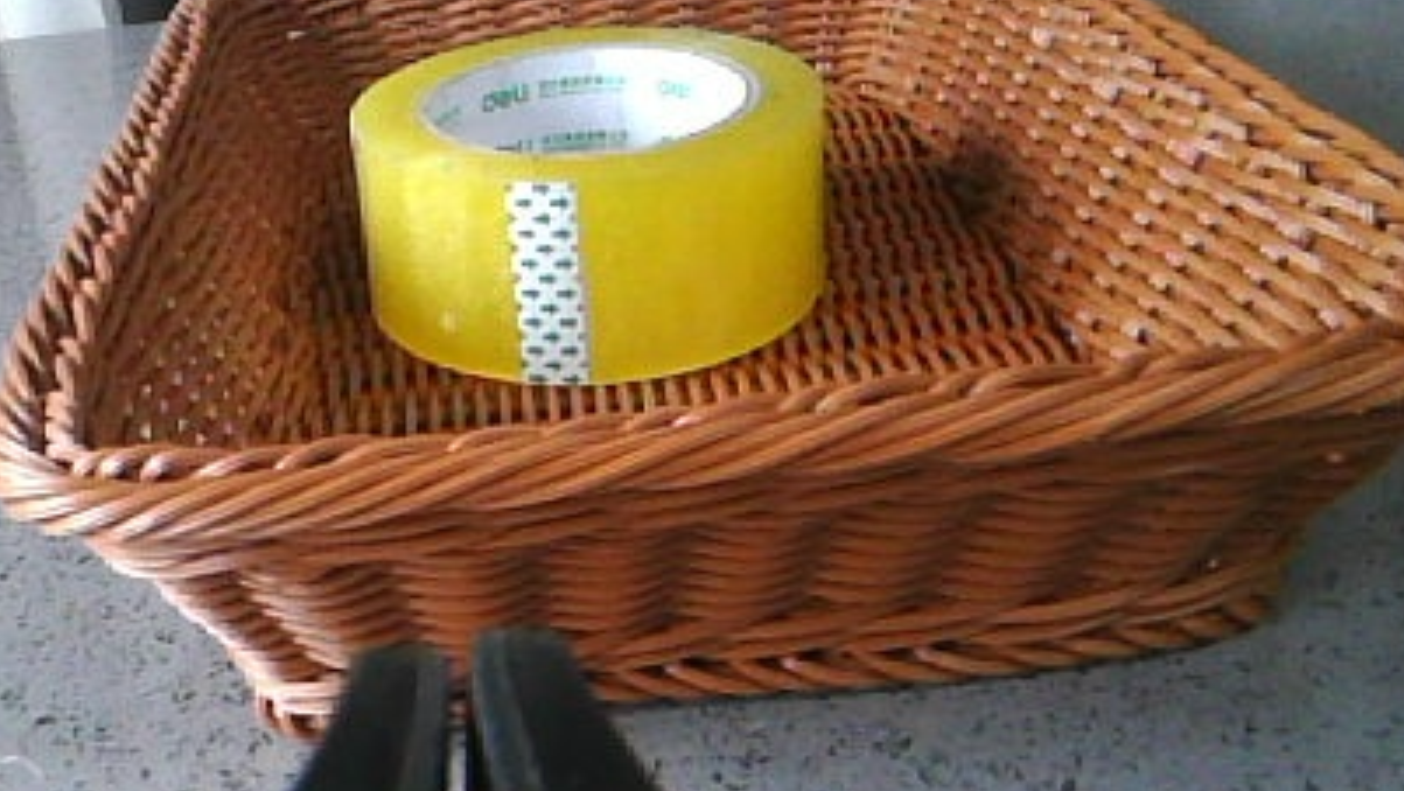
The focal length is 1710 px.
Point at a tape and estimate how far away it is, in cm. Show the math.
Pixel: (589, 201)
Edge pixels: (362, 206), (821, 206)
Size in the image = 821 - 362 = 459 px
True size ~ 10.6 cm
Depth = focal length * true size / size in the image = 1710 * 10.6 / 459 = 39.5 cm
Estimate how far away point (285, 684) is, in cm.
29.5
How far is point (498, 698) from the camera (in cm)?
10.0
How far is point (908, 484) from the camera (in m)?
0.246
